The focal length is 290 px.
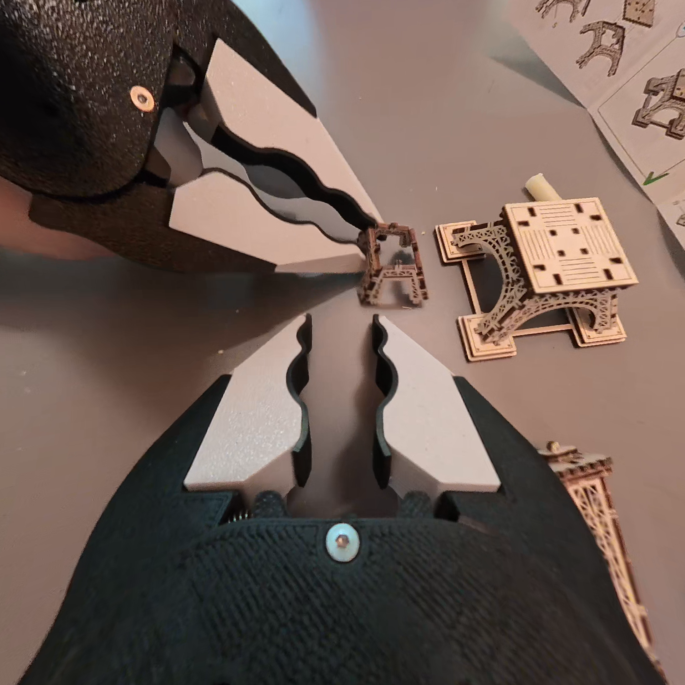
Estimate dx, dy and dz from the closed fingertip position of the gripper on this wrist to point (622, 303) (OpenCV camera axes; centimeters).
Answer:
(15.7, -0.8, 0.9)

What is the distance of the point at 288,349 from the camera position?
4.13 inches

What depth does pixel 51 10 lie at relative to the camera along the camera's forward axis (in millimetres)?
72

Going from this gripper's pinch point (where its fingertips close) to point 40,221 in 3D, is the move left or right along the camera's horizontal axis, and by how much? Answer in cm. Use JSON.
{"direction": "left", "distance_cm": 8.6}

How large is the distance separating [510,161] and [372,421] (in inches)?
7.60

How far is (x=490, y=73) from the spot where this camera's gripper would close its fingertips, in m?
0.226

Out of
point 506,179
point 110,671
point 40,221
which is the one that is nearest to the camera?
point 110,671

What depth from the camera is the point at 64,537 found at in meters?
0.129

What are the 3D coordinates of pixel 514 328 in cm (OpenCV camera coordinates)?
(8.5, -0.7, 14.2)

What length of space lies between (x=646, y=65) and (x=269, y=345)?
280 mm

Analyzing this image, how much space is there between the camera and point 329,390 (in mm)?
149

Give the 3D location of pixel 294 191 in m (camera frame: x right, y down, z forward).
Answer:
(-0.026, -0.081, 0.153)

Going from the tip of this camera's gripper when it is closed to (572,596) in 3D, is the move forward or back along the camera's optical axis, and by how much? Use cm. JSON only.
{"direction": "back", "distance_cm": 10.6}

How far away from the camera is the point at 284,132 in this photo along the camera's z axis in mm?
113

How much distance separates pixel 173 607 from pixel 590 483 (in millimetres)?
143

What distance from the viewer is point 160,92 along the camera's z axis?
0.087 meters

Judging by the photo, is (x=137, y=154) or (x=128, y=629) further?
(x=137, y=154)

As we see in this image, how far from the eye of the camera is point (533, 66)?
217mm

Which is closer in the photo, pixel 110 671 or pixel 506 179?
pixel 110 671

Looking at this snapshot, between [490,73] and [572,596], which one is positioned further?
[490,73]

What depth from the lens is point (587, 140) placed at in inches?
7.70

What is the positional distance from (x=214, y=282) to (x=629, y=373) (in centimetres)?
23.0

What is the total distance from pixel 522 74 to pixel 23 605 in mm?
423

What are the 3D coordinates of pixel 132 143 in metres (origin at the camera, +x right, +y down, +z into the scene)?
(-0.063, -0.060, 0.086)

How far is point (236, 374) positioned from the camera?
0.093 metres

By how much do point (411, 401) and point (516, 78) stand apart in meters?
0.273

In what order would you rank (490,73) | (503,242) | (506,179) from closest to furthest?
1. (503,242)
2. (506,179)
3. (490,73)
